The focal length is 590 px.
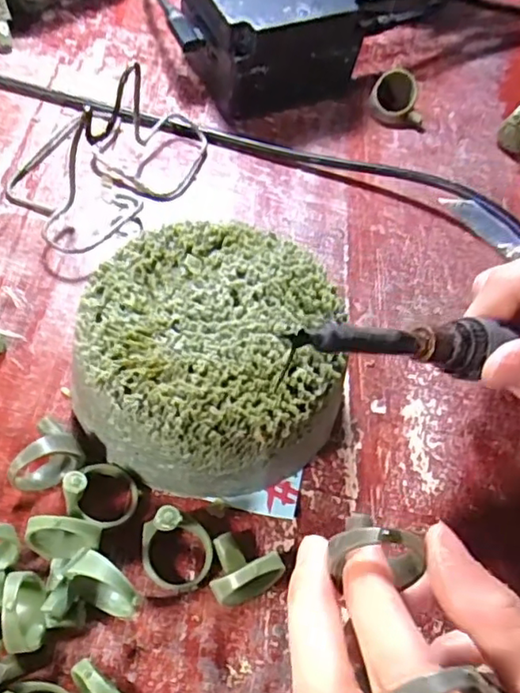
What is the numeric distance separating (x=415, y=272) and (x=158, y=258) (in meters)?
0.13

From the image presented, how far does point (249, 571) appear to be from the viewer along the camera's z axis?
185mm

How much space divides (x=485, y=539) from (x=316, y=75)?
257 mm

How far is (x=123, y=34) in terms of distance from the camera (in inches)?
15.07

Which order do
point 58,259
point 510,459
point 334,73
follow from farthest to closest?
point 334,73
point 58,259
point 510,459

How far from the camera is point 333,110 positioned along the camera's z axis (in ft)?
1.20

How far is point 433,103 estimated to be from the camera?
380 millimetres

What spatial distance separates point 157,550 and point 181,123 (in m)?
0.24

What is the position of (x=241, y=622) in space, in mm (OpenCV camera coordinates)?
(-7, 100, 200)

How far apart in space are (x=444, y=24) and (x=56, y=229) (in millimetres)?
282

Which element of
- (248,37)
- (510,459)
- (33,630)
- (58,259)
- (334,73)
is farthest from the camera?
(334,73)

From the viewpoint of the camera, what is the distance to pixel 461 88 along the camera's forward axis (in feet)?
1.29

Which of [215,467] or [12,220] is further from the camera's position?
[12,220]

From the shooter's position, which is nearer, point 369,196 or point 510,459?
point 510,459

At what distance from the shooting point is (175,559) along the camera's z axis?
0.685 ft

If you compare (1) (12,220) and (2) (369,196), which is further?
(2) (369,196)

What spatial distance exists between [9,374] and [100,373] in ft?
0.22

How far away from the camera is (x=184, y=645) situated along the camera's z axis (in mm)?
192

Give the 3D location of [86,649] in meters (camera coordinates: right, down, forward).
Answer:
(-0.060, 0.106, 0.186)

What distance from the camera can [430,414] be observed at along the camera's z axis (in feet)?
0.86

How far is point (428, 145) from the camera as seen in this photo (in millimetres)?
359

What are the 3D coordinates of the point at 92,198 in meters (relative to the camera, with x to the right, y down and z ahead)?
(-0.086, -0.072, 0.305)

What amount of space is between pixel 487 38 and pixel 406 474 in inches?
12.26
